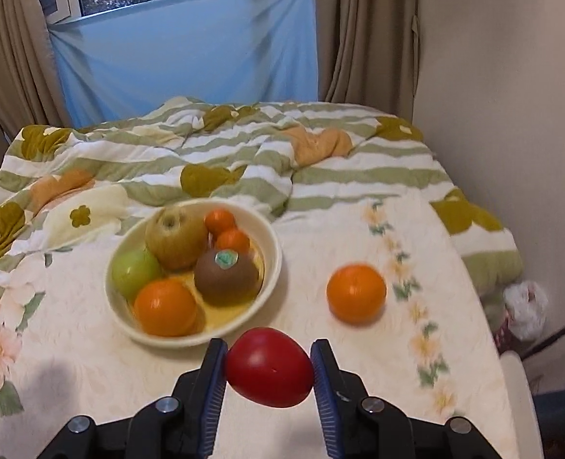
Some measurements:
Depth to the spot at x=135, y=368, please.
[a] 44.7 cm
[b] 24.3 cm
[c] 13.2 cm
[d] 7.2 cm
b

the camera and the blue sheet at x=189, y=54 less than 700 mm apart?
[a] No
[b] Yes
a

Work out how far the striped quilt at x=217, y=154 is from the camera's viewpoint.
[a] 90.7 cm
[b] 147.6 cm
a

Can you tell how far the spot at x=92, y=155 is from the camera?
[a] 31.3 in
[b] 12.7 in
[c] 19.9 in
a

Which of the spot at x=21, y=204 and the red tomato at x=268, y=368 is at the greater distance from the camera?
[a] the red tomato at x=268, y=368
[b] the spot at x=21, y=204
b

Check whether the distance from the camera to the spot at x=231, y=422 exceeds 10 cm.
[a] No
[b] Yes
b

